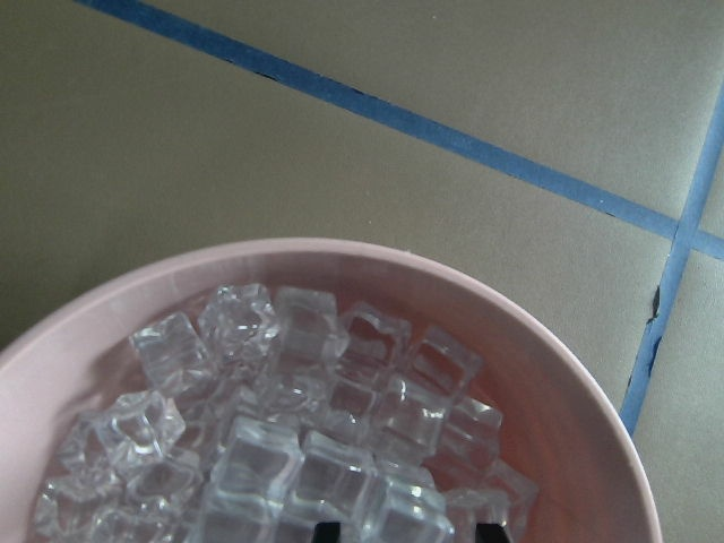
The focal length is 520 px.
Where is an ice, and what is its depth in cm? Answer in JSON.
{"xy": [444, 367], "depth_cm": 18.3}
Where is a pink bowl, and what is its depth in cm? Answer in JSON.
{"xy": [563, 436], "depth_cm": 16.5}
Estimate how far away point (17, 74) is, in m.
0.208
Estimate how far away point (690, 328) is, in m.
0.251
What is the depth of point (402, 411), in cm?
17.7
